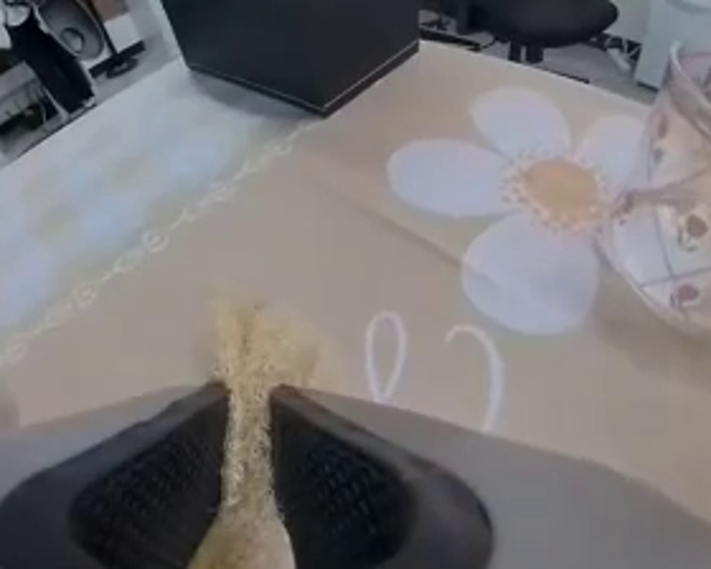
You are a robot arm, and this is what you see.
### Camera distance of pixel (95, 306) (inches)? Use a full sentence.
The image puts pixel (95, 306) at a depth of 7.0 inches.

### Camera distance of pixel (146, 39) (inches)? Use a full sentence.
The image puts pixel (146, 39) at a depth of 86.0 inches.

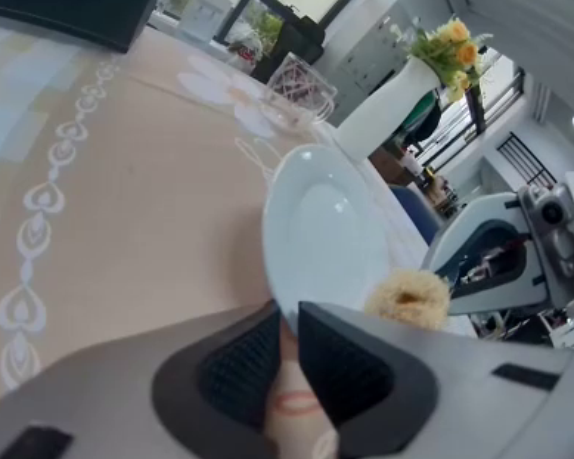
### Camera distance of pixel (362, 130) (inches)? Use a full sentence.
The image puts pixel (362, 130) at a depth of 15.9 inches.

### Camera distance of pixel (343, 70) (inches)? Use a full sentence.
The image puts pixel (343, 70) at a depth of 70.2 inches.

